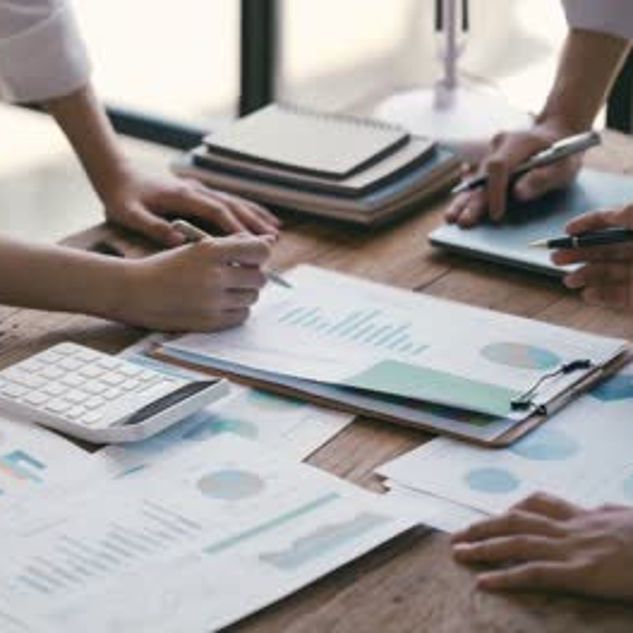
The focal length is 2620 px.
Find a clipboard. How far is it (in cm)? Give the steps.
Pixel: (427, 406)
Edge pixels: (149, 353), (629, 363)
Apparent size = √((629 − 149)² + (363 − 353)²) = 480 px
Real size ≈ 30.7 cm
Depth = focal length × real size ÷ apparent size = 2620 × 30.7 ÷ 480 = 167.6 cm
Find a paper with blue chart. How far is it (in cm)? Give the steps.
Pixel: (394, 344)
Edge pixels: (164, 344), (619, 353)
Apparent size = √((619 − 164)² + (353 − 344)²) = 455 px
Real size ≈ 30.9 cm
Depth = focal length × real size ÷ apparent size = 2620 × 30.9 ÷ 455 = 177.9 cm
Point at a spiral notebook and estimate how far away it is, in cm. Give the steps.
Pixel: (308, 140)
Edge pixels: (207, 137), (406, 142)
Apparent size = √((406 − 207)² + (142 − 137)²) = 199 px
Real size ≈ 15.7 cm
Depth = focal length × real size ÷ apparent size = 2620 × 15.7 ÷ 199 = 206.7 cm
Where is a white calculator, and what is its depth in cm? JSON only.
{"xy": [97, 394], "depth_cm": 169.1}
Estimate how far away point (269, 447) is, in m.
1.649
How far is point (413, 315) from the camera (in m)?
1.829
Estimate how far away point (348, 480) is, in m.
1.613
